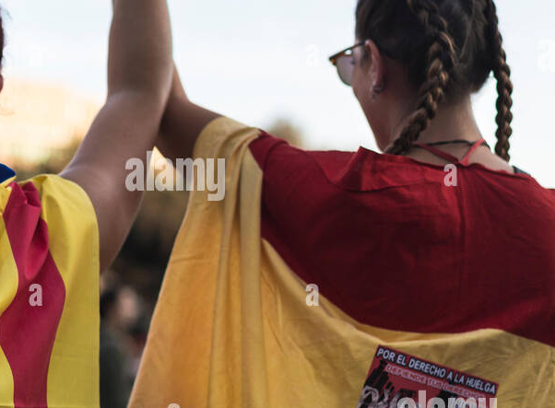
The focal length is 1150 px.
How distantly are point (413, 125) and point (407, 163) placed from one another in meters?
0.09

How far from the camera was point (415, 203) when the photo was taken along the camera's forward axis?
2.12 metres

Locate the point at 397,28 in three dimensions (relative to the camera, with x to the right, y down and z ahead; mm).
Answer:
(234, -345, 2294)

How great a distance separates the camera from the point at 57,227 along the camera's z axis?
6.29ft

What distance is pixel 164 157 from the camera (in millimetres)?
2445

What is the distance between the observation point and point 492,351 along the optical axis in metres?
2.13

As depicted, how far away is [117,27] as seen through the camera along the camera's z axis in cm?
225

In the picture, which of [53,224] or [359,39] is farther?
[359,39]

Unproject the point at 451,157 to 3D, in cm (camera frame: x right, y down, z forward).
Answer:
(33, -9, 224)

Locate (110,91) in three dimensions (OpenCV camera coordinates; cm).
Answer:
(-33, -22, 225)

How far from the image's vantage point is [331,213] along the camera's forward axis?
2148 mm

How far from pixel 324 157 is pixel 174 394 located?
22.2 inches

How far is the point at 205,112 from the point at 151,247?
30.8 meters

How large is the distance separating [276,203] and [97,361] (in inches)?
19.2

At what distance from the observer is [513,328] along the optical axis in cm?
214

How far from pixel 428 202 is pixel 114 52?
0.67m

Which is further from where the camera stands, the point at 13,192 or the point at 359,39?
the point at 359,39

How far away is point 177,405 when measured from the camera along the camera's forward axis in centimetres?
229

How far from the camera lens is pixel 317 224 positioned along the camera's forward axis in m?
2.17

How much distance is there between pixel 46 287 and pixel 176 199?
30658 millimetres

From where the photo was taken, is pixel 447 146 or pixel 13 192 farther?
pixel 447 146
